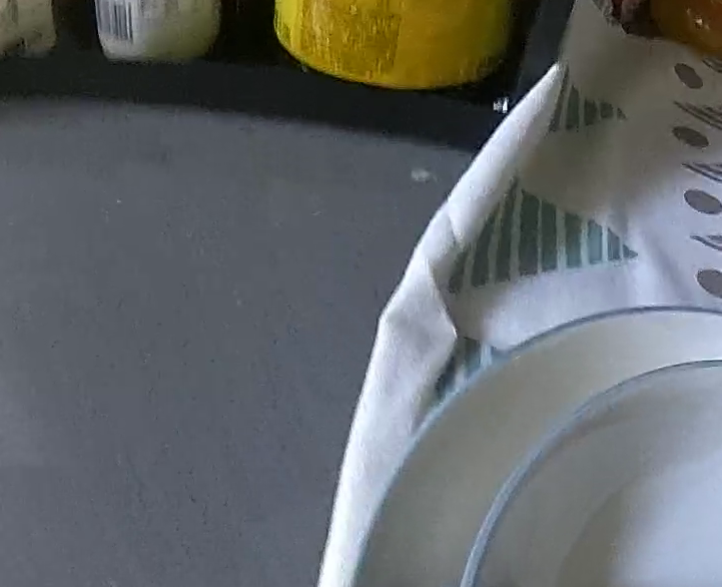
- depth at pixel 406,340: 8.6 in.
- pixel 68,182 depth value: 10.6 in.
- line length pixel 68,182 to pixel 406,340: 5.8 in.
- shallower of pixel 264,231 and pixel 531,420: Pixel 531,420.
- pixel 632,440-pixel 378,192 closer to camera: Pixel 632,440.
